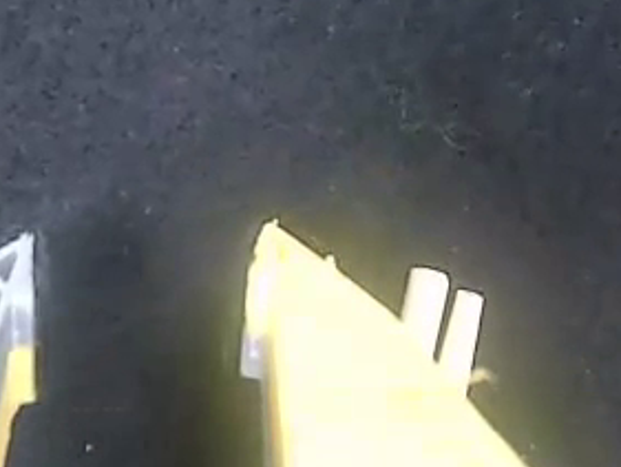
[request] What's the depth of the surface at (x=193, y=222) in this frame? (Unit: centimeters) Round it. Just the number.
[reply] 14
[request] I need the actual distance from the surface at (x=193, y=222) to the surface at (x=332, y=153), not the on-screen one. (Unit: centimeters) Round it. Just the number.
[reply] 2
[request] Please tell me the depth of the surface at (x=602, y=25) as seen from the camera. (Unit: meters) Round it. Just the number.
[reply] 0.16
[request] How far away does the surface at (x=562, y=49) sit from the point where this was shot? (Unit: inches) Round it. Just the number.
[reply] 6
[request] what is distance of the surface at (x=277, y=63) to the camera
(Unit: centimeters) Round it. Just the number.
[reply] 14
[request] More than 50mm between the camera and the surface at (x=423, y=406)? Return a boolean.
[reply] true
